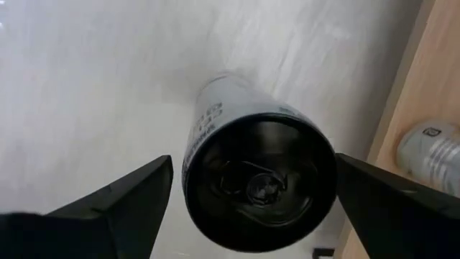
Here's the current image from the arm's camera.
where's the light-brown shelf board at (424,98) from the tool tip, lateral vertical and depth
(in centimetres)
Move 15.8 centimeters right, 1.0 centimeters up and 10.1 centimeters forward.

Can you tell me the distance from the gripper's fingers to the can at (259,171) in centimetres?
Something like 2.1 centimeters.

